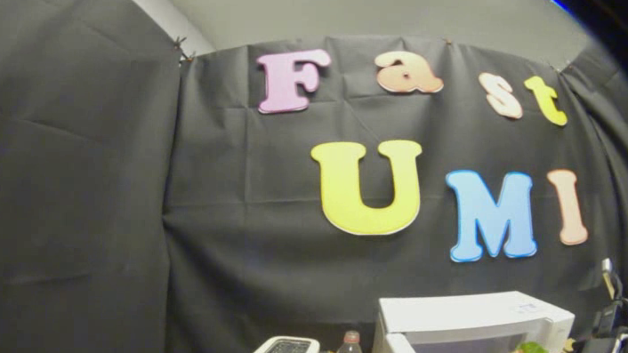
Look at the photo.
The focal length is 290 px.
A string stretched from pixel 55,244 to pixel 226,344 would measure 63.7cm.
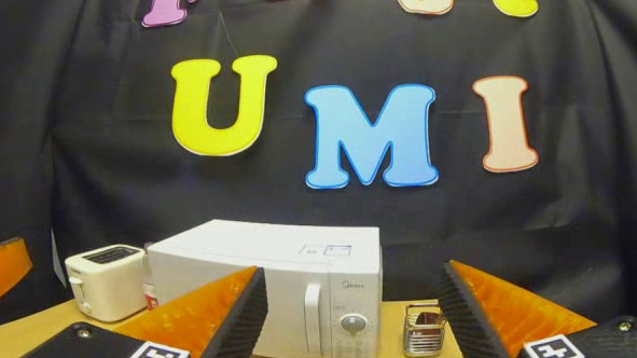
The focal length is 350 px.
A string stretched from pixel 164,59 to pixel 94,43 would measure 32.2cm.
